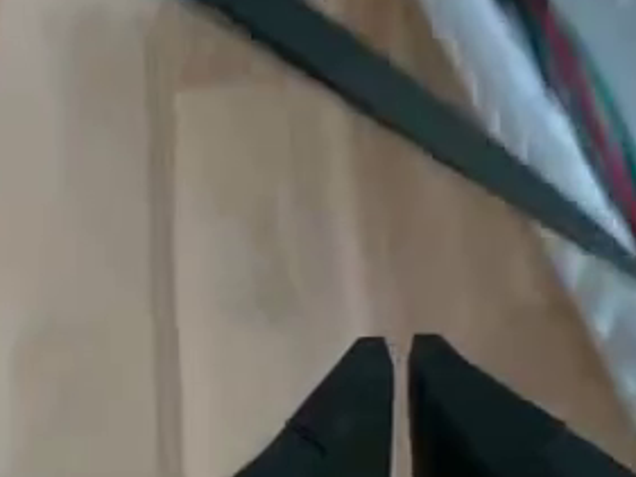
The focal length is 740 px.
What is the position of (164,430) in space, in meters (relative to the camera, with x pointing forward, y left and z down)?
(0.180, 0.038, 0.047)

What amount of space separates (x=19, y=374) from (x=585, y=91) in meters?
0.179

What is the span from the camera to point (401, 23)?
0.237 meters

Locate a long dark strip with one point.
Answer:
(277, 25)

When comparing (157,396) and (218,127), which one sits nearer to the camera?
(157,396)

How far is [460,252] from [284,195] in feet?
0.170

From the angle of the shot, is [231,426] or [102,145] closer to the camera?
[231,426]

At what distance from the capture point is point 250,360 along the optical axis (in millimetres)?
188

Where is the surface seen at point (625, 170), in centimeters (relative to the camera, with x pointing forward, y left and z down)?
(20.9, -8.8, -2.0)

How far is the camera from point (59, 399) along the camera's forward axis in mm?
185

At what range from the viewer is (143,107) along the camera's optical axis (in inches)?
8.89

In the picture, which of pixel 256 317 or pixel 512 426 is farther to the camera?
pixel 256 317

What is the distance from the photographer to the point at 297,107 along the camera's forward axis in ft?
0.735

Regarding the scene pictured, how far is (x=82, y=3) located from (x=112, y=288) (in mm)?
107

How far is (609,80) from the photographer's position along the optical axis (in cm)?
22.2

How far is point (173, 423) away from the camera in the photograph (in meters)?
0.181

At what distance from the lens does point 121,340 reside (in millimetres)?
192

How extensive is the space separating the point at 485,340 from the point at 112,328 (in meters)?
0.097
